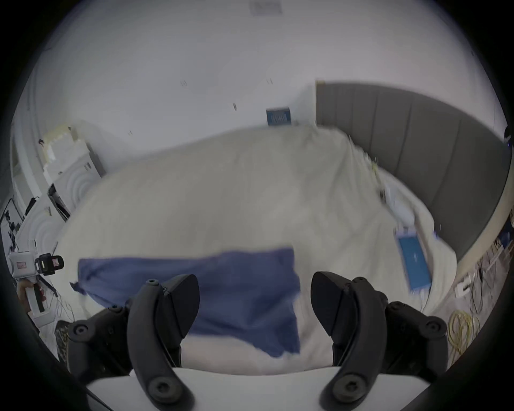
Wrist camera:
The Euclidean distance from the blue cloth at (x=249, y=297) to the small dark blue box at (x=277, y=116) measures 116cm.
